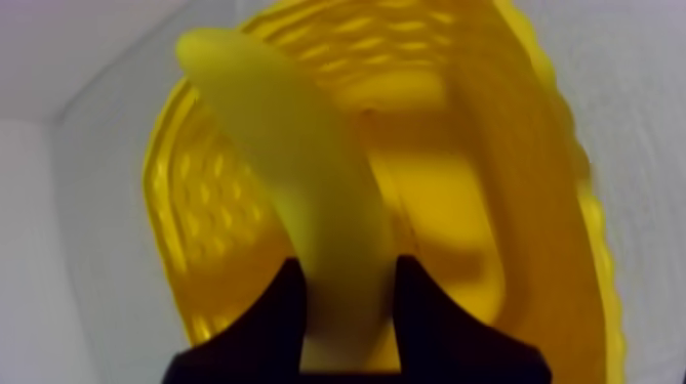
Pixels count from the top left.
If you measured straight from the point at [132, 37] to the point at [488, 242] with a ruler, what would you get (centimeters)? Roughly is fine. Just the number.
37
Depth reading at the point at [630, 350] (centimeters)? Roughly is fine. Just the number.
20
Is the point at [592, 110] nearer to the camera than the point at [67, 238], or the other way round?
point at [592, 110]
